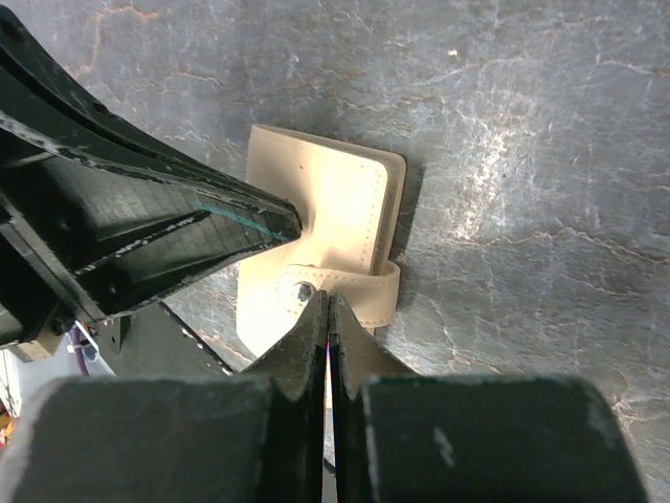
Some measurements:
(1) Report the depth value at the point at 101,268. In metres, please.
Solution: 0.151 meters.
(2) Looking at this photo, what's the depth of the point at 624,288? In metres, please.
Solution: 0.116 meters.
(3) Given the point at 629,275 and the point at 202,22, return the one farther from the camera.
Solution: The point at 202,22.
